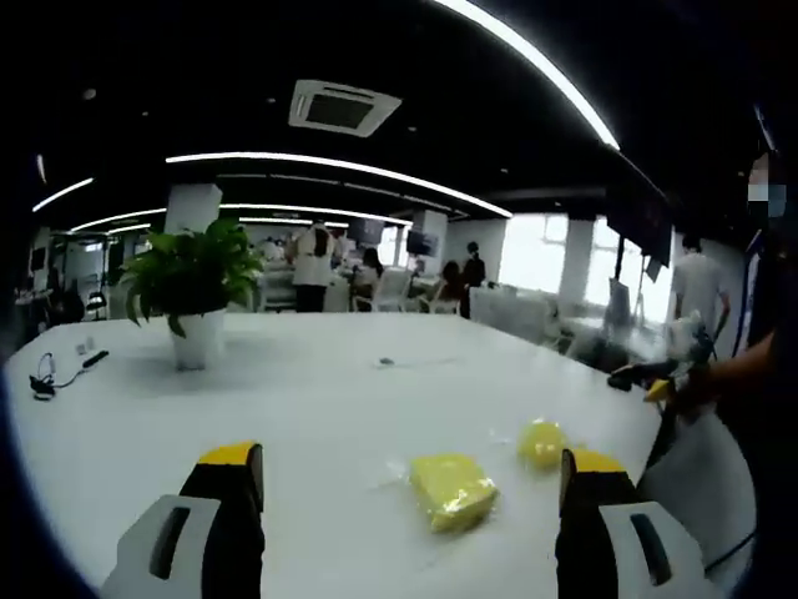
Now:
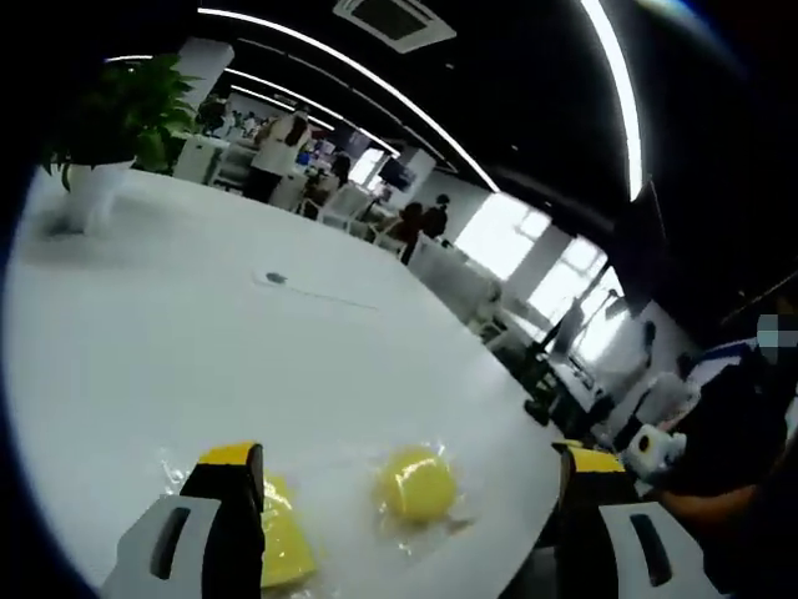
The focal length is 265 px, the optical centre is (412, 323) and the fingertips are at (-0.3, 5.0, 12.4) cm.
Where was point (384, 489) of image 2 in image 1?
[526, 451]
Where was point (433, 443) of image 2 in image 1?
[547, 420]
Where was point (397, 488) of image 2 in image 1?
[534, 449]
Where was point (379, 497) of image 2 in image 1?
[523, 456]
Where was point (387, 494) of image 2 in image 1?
[528, 454]
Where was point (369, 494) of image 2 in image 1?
[516, 457]
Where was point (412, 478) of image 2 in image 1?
[542, 441]
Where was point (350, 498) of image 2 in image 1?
[505, 464]
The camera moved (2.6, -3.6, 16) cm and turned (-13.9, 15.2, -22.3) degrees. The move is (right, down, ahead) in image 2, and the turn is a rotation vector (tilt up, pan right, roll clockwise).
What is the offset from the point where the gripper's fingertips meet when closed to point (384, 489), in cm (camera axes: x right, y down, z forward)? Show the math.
Match in image 1: (526, 451)
Lens distortion: large, but it mostly cancels out here
With the camera's turn undone = (526, 451) rotated by (13.9, -15.2, 22.3) degrees = (408, 391)
Shift in y = 391 − 489 = -98 px
Pixels from centre = 391 − 323 = 68 px
Depth = (focal length × move down − pixels from centre × move ahead) / shift = (265 × (-3.6) − 68 × 16) / (-98) = (-954 − 1088) / (-98) = -2042 / (-98) = 20.8 cm
Right of the camera ≈ -2.6 cm
Down from the camera ≈ 15.3 cm
Offset = (right, down, depth) − fingertips = (-2.6, 15.3, 20.8) − (-0.3, 5.0, 12.4) = (-2.3, 10.3, 8.4) cm
Is that point where the fingertips would close? no
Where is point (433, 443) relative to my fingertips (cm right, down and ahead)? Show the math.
Match in image 1: (547, 420)
Lens distortion: too large to triangulate
Estimated depth ≈ 34.5 cm
Right of the camera ≈ 2.9 cm
Down from the camera ≈ 16.9 cm
Offset = (right, down, depth) − fingertips = (2.9, 16.9, 34.5) − (-0.3, 5.0, 12.4) = (3.2, 11.9, 22.1) cm
Is that point where the fingertips would close? no
